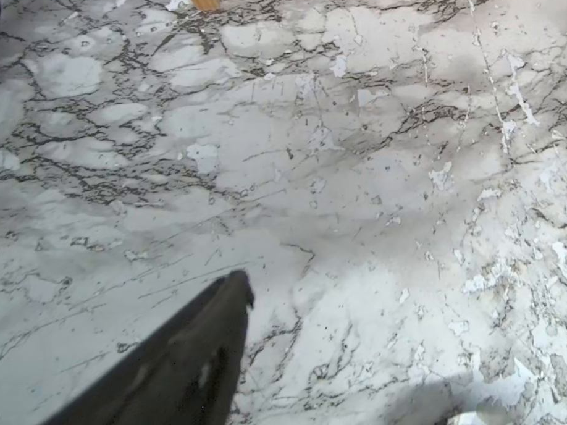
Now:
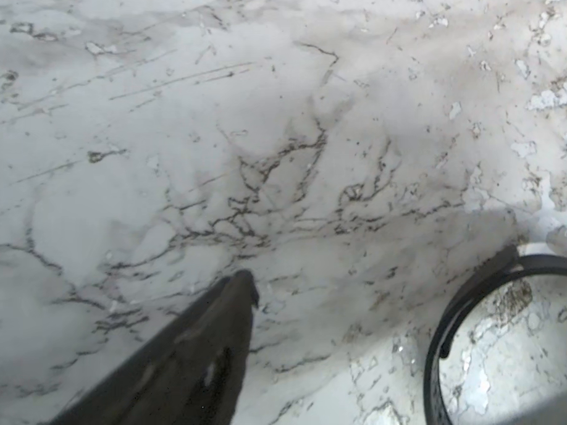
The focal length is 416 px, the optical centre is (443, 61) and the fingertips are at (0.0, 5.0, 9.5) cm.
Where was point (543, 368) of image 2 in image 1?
out of view
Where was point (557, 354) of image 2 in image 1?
out of view
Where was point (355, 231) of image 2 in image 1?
[320, 407]
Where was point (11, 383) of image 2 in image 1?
out of view
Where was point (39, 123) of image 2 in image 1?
[83, 320]
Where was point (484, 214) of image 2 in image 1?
[425, 388]
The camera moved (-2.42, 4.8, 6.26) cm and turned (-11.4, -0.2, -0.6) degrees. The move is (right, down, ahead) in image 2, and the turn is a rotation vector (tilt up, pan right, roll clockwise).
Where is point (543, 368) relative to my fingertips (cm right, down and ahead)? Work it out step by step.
Same point in image 1: out of view, so can't triangulate
Depth by eye ≈ 14.9 cm
Right of the camera ≈ 3.6 cm
Down from the camera ≈ 10.3 cm
Offset = (right, down, depth) − fingertips = (3.6, 10.3, 14.9) − (0.0, 5.0, 9.5) = (3.6, 5.3, 5.4) cm
Is that point where the fingertips would close? no
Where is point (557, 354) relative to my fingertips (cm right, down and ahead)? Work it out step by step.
Same point in image 1: out of view, so can't triangulate
Depth by eye ≈ 15.0 cm
Right of the camera ≈ 4.1 cm
Down from the camera ≈ 9.9 cm
Offset = (right, down, depth) − fingertips = (4.1, 9.9, 15.0) − (0.0, 5.0, 9.5) = (4.1, 4.9, 5.5) cm
Is that point where the fingertips would close? no
